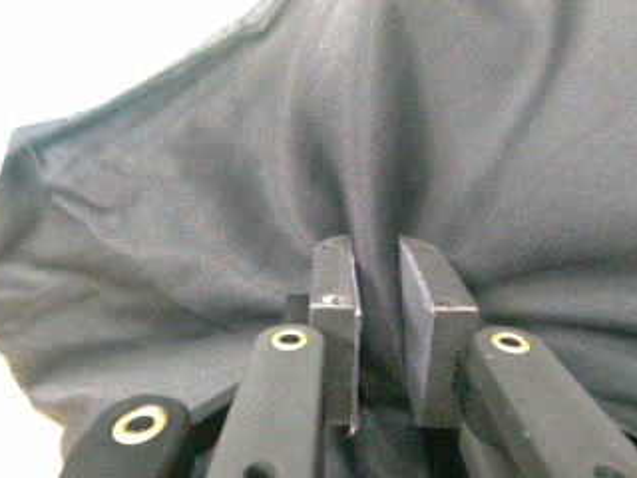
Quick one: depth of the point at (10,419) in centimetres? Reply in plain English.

Somewhere near 16.6 cm.

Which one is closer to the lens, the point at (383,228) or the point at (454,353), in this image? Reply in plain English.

Going with the point at (454,353).

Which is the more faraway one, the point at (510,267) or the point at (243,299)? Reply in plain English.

The point at (243,299).

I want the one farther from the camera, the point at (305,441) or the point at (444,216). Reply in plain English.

I think the point at (444,216).

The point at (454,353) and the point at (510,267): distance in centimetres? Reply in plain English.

It's about 5.3 cm.

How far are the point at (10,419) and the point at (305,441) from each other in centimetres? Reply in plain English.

Straight line: 17.0 cm.

